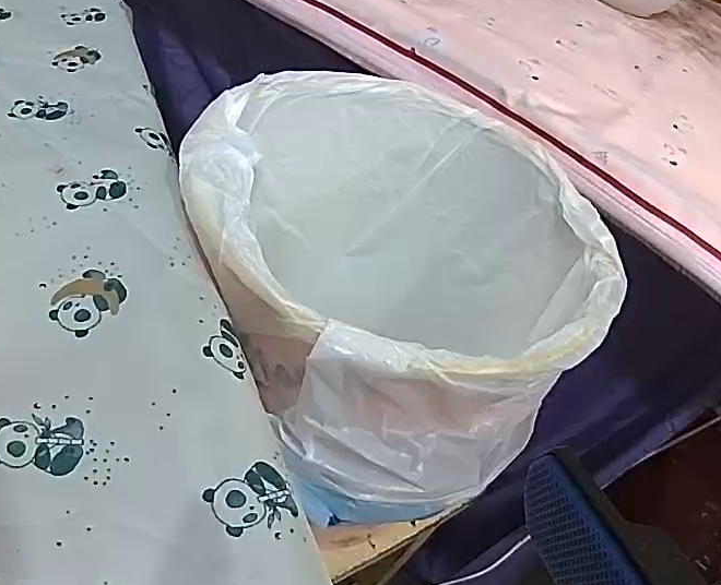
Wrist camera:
which nearer the point at x=650, y=315 or the point at x=678, y=35 - the point at x=650, y=315
the point at x=413, y=239/the point at x=64, y=190 closer to camera - the point at x=64, y=190
the point at x=438, y=132 ↔ the point at x=678, y=35 distance - 47.8 cm
distance from camera to the point at x=438, y=132 - 46.4 cm
proximity winner the point at x=368, y=297 vs the point at x=543, y=503 - the point at x=543, y=503
